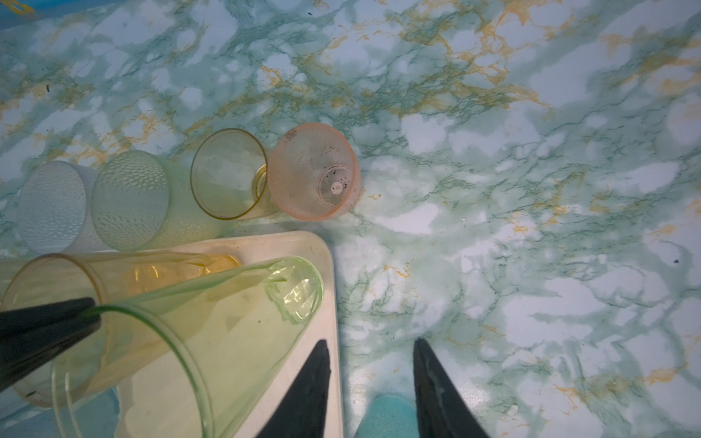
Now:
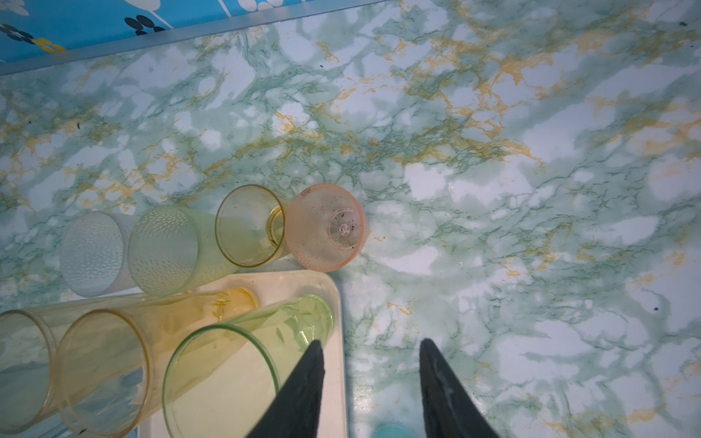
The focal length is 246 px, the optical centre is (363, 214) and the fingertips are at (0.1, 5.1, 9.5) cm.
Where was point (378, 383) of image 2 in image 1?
[374, 352]
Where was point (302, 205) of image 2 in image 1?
[288, 151]
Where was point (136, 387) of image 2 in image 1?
[93, 343]
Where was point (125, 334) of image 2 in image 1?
[80, 284]
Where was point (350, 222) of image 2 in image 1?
[342, 180]
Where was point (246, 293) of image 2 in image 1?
[231, 259]
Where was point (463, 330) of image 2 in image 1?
[466, 292]
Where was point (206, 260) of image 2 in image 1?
[179, 212]
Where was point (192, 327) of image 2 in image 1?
[163, 283]
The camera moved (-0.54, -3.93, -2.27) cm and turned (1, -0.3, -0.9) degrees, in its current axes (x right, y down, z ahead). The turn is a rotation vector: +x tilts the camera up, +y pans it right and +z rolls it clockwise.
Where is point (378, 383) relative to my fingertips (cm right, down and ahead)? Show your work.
Same point in image 1: (374, 352)
Lens distortion: small, but non-square pixels can throw off triangulation
Estimated depth ~ 27.4 cm
Right of the camera ~ 1.6 cm
Down from the camera ~ 17.7 cm
From the fingertips = (right, down, depth) - fingertips = (1.6, 17.7, 27.4) - (0.1, 5.1, 9.5) = (1.5, 12.6, 17.9) cm
Between the fingers? no
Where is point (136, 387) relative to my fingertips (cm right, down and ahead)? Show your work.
Same point in image 1: (93, 343)
Lens distortion: small
Without the rotation = (93, 343) rotated by (-1, 0.3, 0.9) degrees = (91, 343)
Shift in x = 91 - 136 = -45 px
Pixels from centre = 91 - 363 = -272 px
Depth = (focal length * move right - pixels from centre * move ahead) / shift = (246 * (-0.54) - (-272) * (-2.27)) / (-45) = (-132.84 - 617.44) / (-45) = -750.28 / (-45) = 16.7 cm
Right of the camera ~ -15.5 cm
Down from the camera ~ 11.0 cm
From the fingertips = (right, down, depth) - fingertips = (-15.5, 11.0, 16.7) - (0.1, 5.1, 9.5) = (-15.6, 5.9, 7.2) cm
Between the fingers? no
